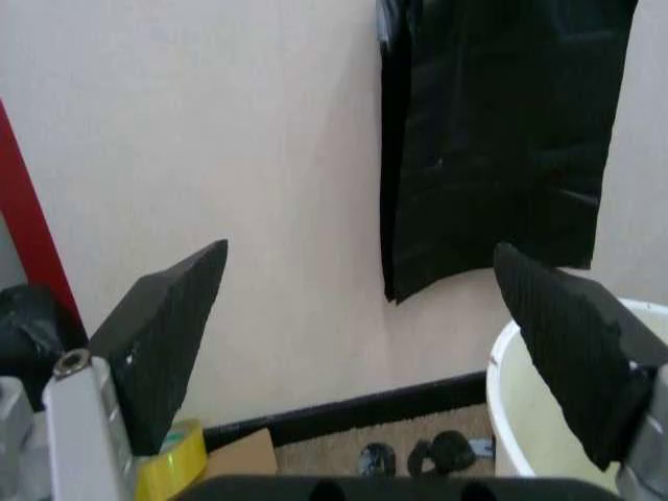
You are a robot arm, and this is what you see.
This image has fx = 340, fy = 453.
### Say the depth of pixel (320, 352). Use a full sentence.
The image puts pixel (320, 352) at a depth of 21.9 inches.

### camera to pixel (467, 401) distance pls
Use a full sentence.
Measured from the camera, pixel (467, 401) is 24.2 inches away.

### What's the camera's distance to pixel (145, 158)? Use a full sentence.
Seen from the camera, pixel (145, 158) lies at a depth of 17.1 inches.

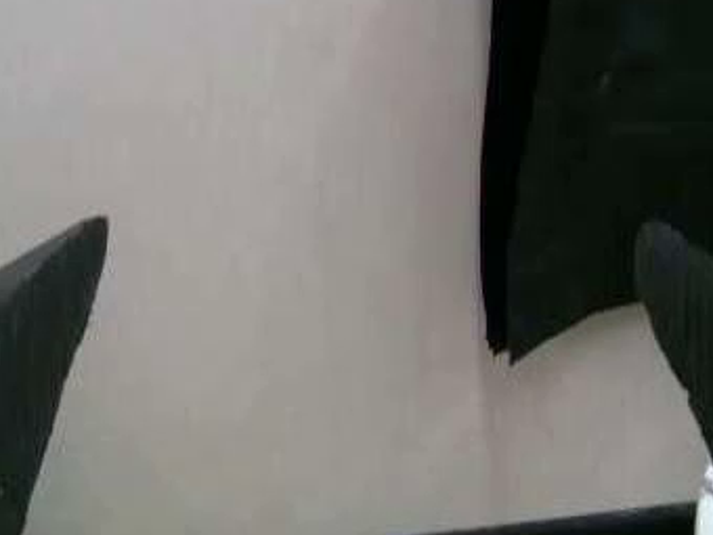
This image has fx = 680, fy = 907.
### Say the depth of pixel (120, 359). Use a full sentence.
The image puts pixel (120, 359) at a depth of 20.9 inches.

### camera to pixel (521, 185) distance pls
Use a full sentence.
Measured from the camera, pixel (521, 185) is 17.4 inches away.

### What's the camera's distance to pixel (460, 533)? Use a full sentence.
Seen from the camera, pixel (460, 533) lies at a depth of 24.1 inches.

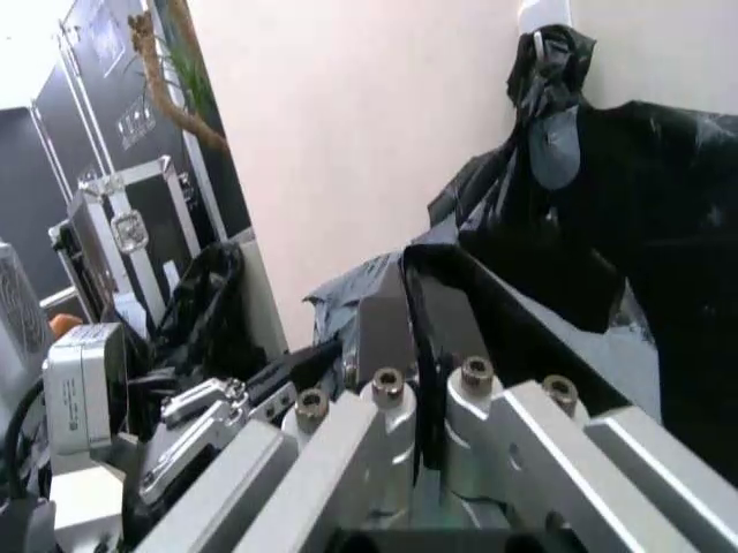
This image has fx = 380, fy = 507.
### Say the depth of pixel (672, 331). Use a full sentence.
The image puts pixel (672, 331) at a depth of 14.5 inches.

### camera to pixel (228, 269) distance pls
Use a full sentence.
Measured from the camera, pixel (228, 269) is 43.1 inches away.

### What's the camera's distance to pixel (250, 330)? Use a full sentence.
Seen from the camera, pixel (250, 330) lies at a depth of 46.9 inches.

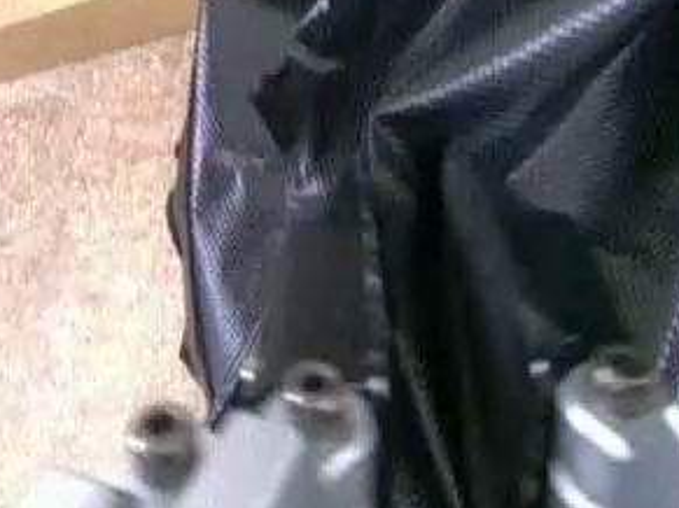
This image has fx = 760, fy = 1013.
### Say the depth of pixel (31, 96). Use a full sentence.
The image puts pixel (31, 96) at a depth of 21.7 inches.

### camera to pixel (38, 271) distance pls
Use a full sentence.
Measured from the camera, pixel (38, 271) is 20.6 inches away.

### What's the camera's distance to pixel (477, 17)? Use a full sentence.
Seen from the camera, pixel (477, 17) lies at a depth of 5.4 inches.

